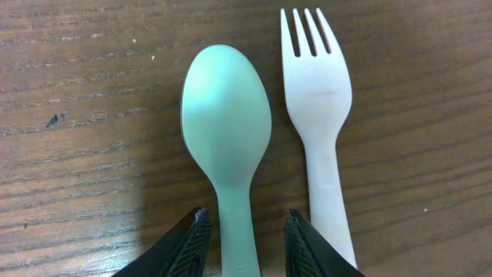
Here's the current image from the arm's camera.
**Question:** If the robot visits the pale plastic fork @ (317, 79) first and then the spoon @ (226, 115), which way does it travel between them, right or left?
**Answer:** Left

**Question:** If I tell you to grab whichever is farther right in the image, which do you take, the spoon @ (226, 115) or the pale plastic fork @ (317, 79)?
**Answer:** The pale plastic fork

